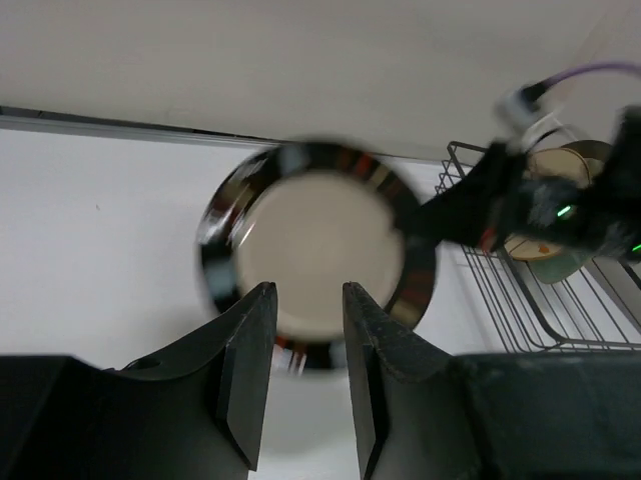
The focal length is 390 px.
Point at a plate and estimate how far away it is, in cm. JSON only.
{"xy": [298, 219], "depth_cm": 38.0}
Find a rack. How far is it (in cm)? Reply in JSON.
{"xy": [568, 315], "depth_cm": 67.4}
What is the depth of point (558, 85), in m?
0.884
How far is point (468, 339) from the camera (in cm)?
56.3
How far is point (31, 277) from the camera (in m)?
0.422
